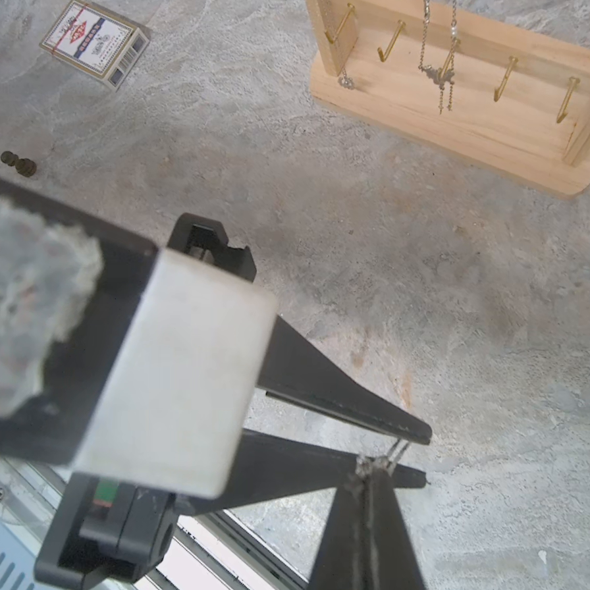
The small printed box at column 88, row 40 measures 6.0 cm across.
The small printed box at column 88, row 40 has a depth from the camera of 44.0 cm.
